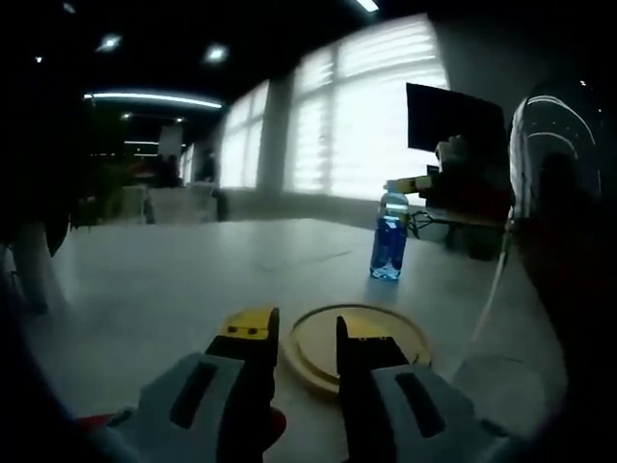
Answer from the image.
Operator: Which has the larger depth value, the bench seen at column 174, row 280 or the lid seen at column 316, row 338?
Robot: bench
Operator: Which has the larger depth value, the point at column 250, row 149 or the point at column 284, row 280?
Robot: point at column 250, row 149
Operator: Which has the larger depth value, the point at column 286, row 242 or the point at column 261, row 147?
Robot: point at column 261, row 147
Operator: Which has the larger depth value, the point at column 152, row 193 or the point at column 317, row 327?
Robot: point at column 152, row 193
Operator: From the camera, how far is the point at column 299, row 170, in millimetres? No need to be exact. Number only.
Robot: 2150
